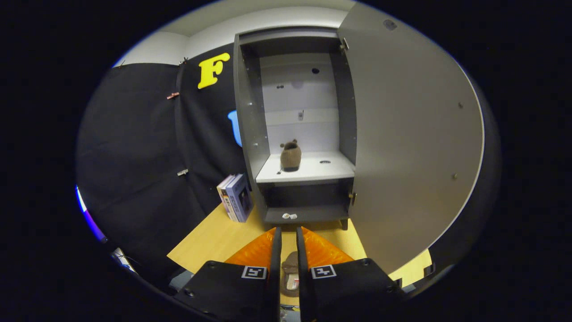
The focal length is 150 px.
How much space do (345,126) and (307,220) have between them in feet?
1.484

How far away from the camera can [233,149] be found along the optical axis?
3.187ft

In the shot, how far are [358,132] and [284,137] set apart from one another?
1.264ft

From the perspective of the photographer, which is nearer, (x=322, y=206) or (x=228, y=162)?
(x=322, y=206)

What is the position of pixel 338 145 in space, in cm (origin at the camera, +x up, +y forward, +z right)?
(12.2, 67.9, 23.7)

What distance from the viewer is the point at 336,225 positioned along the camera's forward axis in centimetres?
60.3

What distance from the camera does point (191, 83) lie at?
0.757 m

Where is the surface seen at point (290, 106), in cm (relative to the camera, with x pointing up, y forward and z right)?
(32.3, 62.7, 0.6)

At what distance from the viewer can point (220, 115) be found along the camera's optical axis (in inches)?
34.32

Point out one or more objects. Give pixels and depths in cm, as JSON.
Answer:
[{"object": "grey shoe cabinet", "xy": [250, 134], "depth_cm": 44.8}, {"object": "table", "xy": [214, 239], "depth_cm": 55.5}]

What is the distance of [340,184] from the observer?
2.391 feet

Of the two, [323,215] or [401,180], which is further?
[323,215]

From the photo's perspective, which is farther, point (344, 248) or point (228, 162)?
point (228, 162)

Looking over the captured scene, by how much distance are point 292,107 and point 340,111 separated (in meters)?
0.219

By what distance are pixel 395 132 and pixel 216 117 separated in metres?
1.020

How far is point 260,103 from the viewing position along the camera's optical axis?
0.570 meters

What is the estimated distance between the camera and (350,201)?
19.25 inches

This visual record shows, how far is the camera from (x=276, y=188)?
0.776m
